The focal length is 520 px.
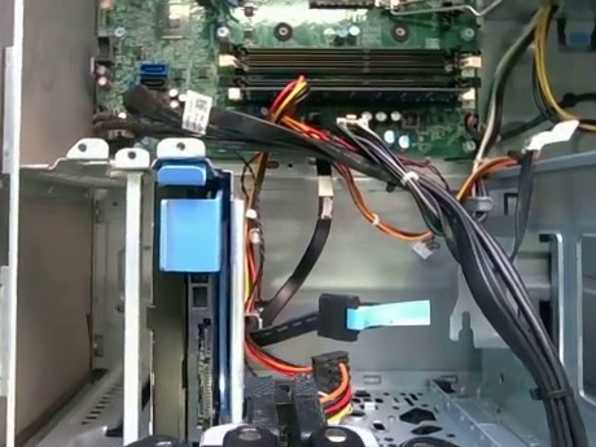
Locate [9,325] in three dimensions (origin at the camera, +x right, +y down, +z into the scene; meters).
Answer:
(-0.098, 0.035, 0.168)

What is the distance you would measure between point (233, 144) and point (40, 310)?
125mm

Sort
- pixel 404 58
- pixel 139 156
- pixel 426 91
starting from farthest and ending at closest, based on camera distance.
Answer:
pixel 404 58
pixel 426 91
pixel 139 156

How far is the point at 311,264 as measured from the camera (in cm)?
29.6

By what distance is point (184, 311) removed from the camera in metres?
0.188

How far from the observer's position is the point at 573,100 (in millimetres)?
348

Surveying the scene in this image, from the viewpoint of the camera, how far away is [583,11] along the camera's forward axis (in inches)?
13.26

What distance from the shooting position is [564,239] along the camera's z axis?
247 millimetres

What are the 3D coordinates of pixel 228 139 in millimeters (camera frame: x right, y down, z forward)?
(-35, -43, 258)

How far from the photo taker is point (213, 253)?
184 mm

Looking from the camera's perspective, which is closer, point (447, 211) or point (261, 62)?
point (447, 211)

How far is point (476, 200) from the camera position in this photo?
305 millimetres

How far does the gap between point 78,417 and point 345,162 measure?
7.06 inches

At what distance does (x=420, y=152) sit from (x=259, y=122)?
0.127 metres

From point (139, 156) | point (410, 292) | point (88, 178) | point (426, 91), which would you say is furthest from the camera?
point (410, 292)

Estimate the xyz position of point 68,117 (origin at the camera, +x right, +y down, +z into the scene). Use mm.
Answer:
(-126, -58, 268)

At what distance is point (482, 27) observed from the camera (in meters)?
0.344

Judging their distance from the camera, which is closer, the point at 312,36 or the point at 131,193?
the point at 131,193

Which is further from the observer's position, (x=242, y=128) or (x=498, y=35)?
(x=498, y=35)

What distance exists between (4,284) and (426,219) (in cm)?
19.4

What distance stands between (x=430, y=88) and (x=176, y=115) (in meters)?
0.163

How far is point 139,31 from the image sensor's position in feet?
1.037

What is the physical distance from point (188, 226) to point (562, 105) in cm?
27.8
